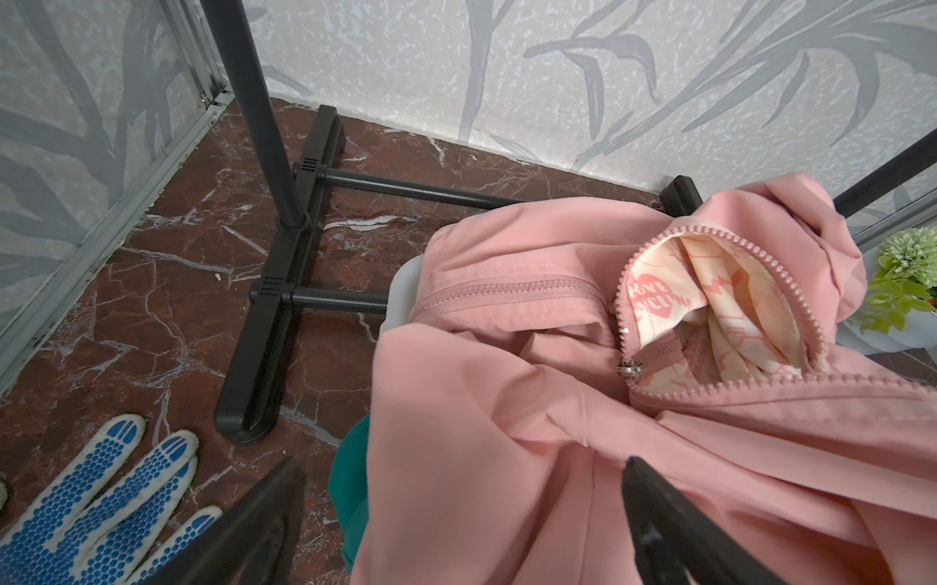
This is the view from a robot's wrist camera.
Question: Relative to the gripper's current aim, how far over and up or down is the blue-dotted glove at pixel (91,507) in centimetres?
Answer: Slide 25.9 cm left and 13.9 cm down.

Question: Teleop check — nudging the hand 20 cm forward, would it still be short of the blue-dotted glove at pixel (91,507)? Write 1 for yes and 0 for no.
Answer: 0

Question: Looking at the gripper, is the white container at pixel (403,283) off to its left or its right?
Answer: Going by the photo, left.

Question: After a 6.5 cm push forward along its pointing axis, is the end effector still shy of the white container at pixel (403,283)? Write 1 for yes and 0 for no.
Answer: 1

